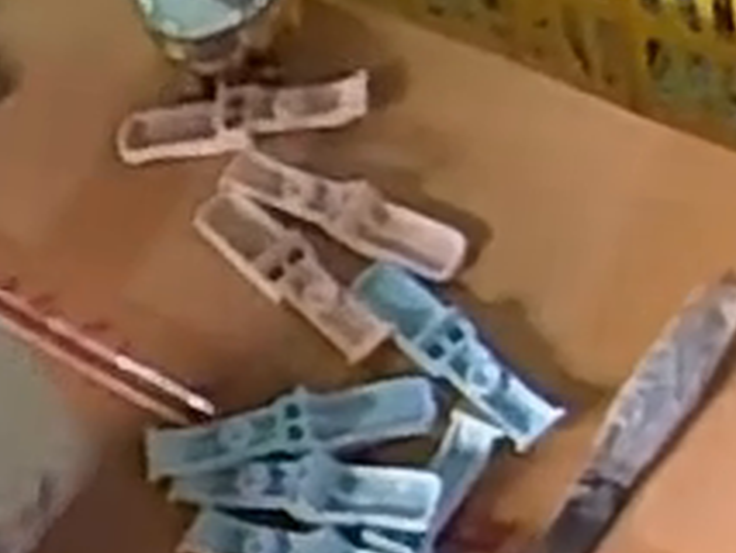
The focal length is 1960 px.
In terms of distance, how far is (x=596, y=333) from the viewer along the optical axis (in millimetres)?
686

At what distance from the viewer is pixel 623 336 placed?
0.68m

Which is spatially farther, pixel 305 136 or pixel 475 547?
pixel 305 136

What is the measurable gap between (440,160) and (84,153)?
5.45 inches

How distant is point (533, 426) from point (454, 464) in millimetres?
30

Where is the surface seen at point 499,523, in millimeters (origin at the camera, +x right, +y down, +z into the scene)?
(43, 82, 650)

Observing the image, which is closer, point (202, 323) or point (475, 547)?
point (475, 547)

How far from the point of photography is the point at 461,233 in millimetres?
713

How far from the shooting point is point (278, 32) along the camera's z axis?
77.2 cm

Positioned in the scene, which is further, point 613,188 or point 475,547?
point 613,188

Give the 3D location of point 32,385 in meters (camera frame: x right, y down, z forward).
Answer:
(-0.108, 0.035, 0.655)

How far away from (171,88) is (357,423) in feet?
0.56

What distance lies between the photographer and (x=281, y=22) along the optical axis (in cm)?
77.0

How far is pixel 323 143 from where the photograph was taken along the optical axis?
751mm

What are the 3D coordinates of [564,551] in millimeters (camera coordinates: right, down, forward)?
(65, 91, 643)

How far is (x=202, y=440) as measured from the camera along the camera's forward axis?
2.241 feet

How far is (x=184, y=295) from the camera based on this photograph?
727 mm

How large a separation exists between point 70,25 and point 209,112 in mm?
84

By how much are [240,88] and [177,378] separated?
0.12 metres

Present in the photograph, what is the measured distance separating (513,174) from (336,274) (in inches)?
2.99

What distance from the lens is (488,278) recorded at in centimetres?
70.6
